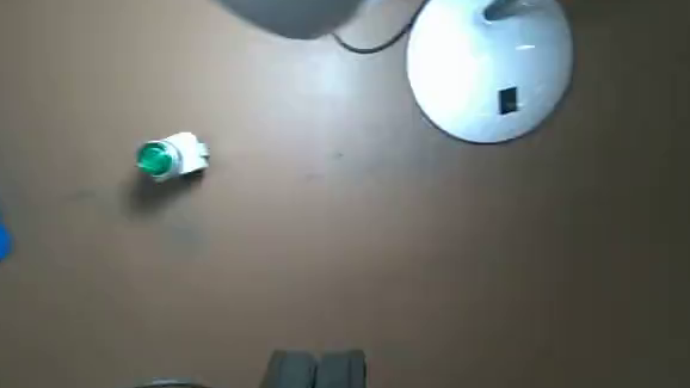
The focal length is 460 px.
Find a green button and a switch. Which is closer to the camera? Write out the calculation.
Green button: at (159, 158), depth ≈ 32.8 cm
Switch: at (510, 100), depth ≈ 38.1 cm
Depths: 32.8 < 38.1
Closer to the camera: green button
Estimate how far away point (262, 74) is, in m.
0.394
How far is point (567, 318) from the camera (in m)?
0.440
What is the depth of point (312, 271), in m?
0.427
